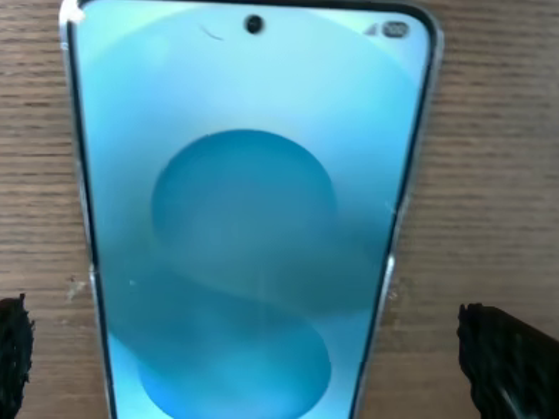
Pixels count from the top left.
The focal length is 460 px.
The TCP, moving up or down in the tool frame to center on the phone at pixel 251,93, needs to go four centimetres up.
